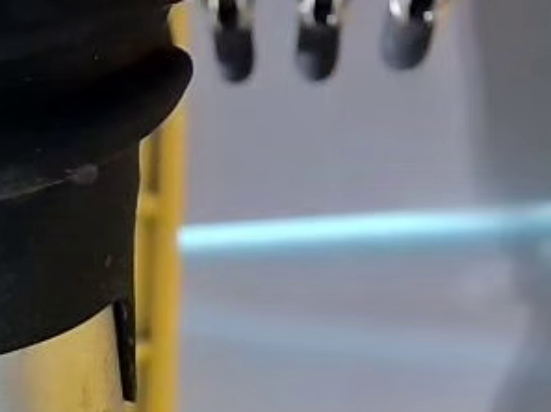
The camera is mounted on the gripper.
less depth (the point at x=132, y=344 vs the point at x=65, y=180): the point at x=65, y=180
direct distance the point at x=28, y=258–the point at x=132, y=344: 1 in
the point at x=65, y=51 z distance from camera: 2 in
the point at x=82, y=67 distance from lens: 2 in
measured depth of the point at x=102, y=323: 3 in
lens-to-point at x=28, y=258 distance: 3 in
